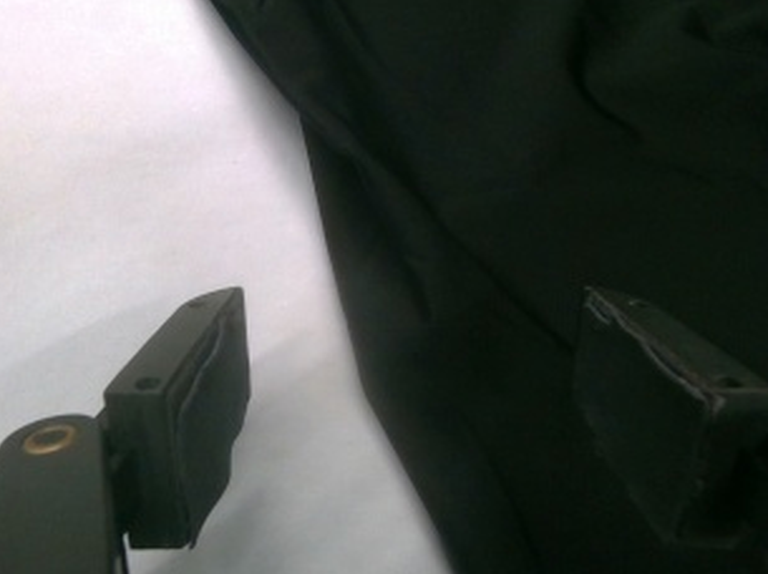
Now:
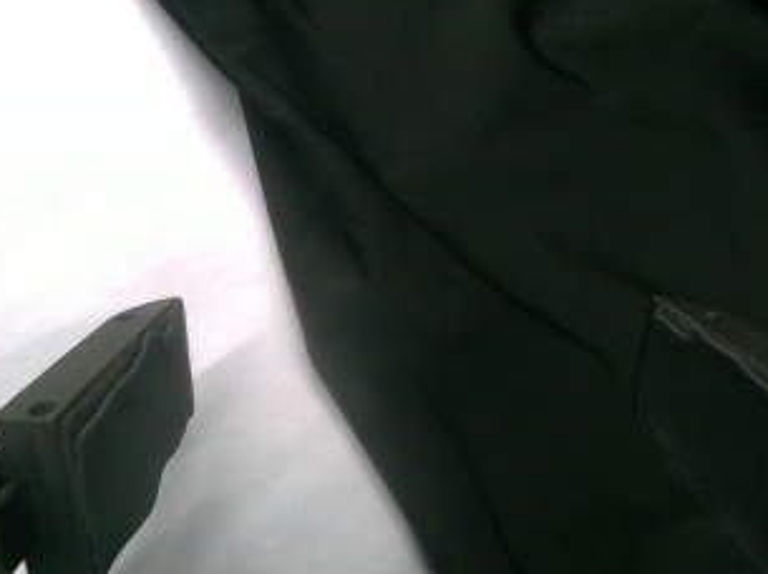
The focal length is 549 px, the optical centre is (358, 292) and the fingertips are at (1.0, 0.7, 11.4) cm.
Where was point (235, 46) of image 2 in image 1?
[304, 78]
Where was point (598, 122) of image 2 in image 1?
[643, 161]
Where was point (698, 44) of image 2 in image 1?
[745, 93]
